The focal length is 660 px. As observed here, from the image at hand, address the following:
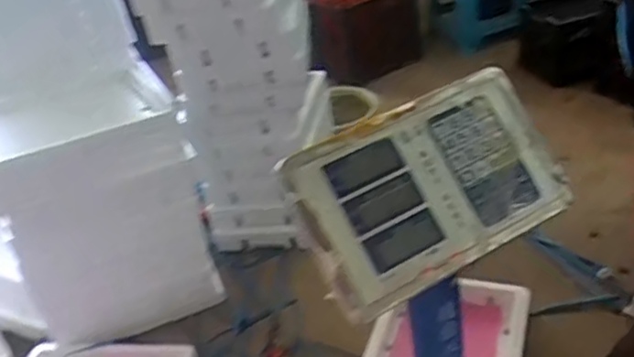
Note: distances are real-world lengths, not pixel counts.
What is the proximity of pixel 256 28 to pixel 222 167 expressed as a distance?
341mm

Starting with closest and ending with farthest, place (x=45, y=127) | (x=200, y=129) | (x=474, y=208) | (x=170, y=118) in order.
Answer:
(x=474, y=208) → (x=45, y=127) → (x=170, y=118) → (x=200, y=129)

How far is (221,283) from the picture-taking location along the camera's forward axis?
1.451 metres

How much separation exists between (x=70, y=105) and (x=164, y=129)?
172mm

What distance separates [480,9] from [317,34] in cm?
53.2

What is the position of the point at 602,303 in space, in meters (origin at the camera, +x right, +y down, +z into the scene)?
(0.527, 0.231, 1.212)

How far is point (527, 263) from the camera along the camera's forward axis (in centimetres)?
133.9

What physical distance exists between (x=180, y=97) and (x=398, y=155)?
84.6 centimetres

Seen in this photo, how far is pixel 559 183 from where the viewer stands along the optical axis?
587 millimetres

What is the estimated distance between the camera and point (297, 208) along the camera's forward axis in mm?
540

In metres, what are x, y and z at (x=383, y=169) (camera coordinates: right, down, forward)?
(0.057, -0.007, 0.564)

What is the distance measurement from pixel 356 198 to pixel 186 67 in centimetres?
82.8

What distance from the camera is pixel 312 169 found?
21.24 inches

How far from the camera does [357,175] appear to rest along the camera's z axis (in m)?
0.562

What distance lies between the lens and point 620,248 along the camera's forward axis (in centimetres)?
137.1

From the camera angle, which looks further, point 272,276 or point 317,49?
point 317,49

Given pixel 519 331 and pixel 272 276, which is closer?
pixel 519 331

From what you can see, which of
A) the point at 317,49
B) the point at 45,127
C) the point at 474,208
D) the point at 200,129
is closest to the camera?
the point at 474,208

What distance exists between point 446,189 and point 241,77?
0.791 m

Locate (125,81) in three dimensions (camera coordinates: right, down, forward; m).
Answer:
(-0.347, -0.176, 1.193)

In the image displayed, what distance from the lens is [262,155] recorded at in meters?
1.401

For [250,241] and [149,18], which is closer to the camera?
[149,18]

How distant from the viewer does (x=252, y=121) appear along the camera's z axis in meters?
1.347
